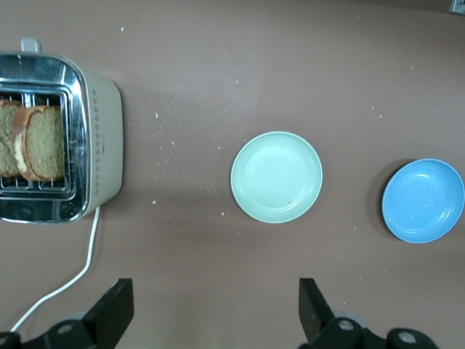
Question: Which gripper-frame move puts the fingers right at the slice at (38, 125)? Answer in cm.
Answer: The move is 25.4 cm left, 11.3 cm up and 22.1 cm forward.

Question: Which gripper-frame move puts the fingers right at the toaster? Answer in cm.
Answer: The move is 26.5 cm left, 18.0 cm up and 23.9 cm forward.

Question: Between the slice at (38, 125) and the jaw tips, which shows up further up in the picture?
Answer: The slice at (38, 125) is further up in the picture.

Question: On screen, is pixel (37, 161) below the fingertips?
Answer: No.

